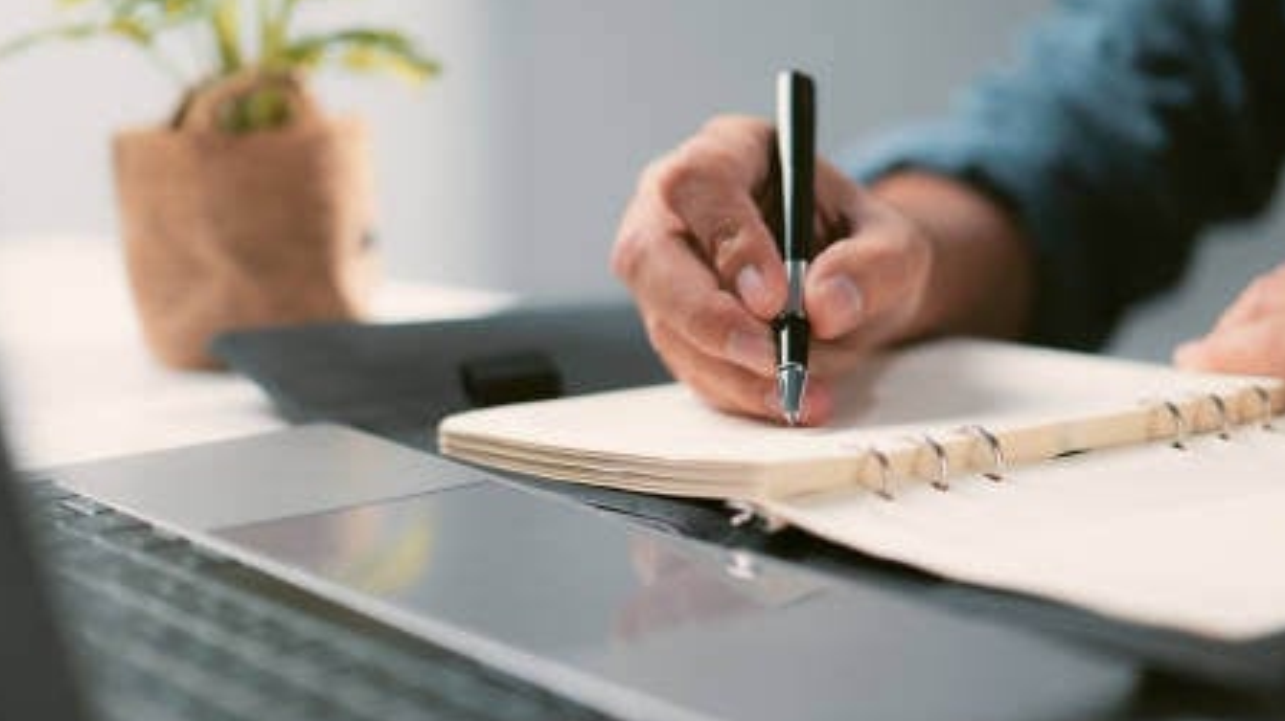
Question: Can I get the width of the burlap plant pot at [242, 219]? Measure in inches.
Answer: 4.5 in

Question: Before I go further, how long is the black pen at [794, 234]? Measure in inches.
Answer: 4.8 in

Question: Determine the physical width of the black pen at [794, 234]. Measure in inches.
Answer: 0.4 in

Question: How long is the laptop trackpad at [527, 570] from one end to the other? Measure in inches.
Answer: 6.4 in

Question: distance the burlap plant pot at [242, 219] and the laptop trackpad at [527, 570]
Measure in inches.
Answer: 18.5 in

